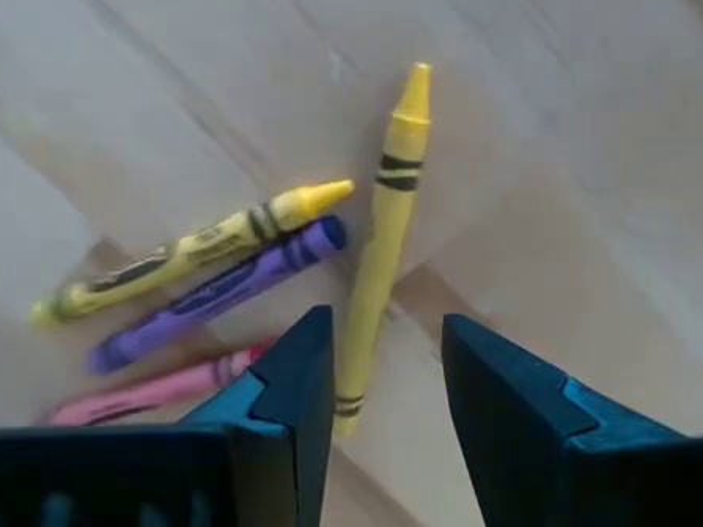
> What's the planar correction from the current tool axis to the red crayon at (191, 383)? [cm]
left 5.2 cm, down 2.5 cm
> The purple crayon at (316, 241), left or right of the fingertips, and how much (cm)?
left 1.8 cm
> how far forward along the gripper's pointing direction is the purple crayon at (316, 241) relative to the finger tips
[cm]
0.8 cm
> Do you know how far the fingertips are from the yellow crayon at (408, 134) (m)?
0.041 m
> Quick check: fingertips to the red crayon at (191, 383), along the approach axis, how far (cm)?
1.6 cm
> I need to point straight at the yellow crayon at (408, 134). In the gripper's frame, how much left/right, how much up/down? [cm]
right 0.1 cm, up 4.0 cm
